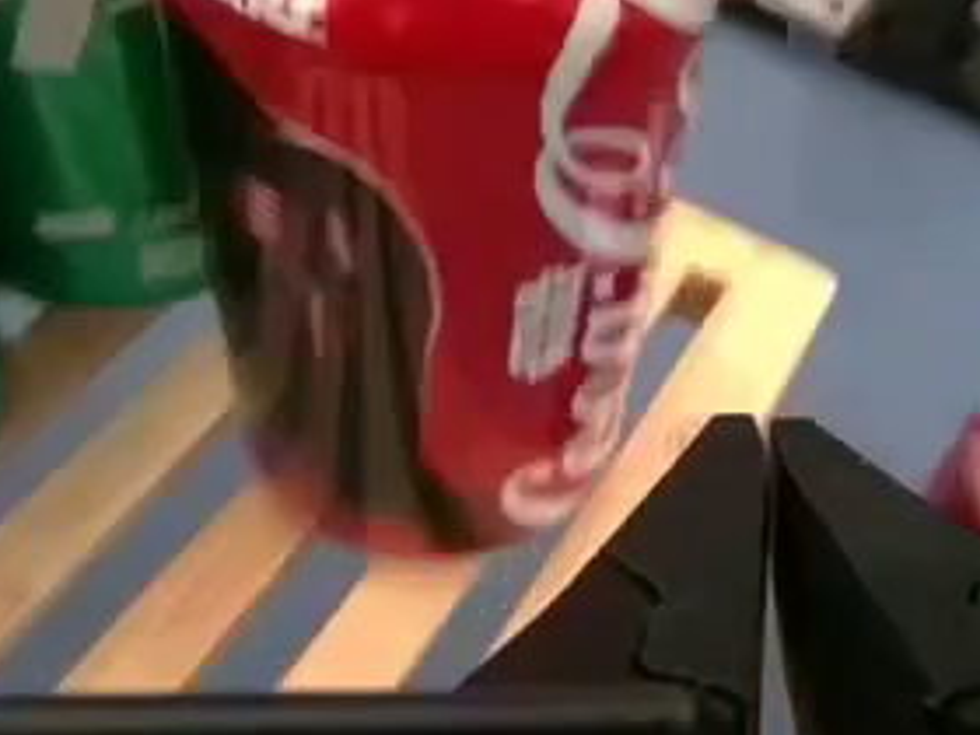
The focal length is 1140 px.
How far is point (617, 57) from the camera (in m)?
0.130
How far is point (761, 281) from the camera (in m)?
0.249
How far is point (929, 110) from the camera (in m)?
0.579
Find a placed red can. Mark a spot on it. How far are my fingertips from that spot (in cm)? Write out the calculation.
Where the fingertips would meet: at (763, 470), depth ≈ 11.0 cm
Placed red can: at (432, 85), depth ≈ 12.3 cm
Ahead = object depth - fingertip depth = 12.3 - 11.0 = 1.3 cm
Right of the fingertips ≈ -3.5 cm
Down from the fingertips ≈ -3.9 cm
Distance = √(ahead² + right² + down²) = √(1.3² + (-3.5)² + (-3.9)²) = 5.4 cm
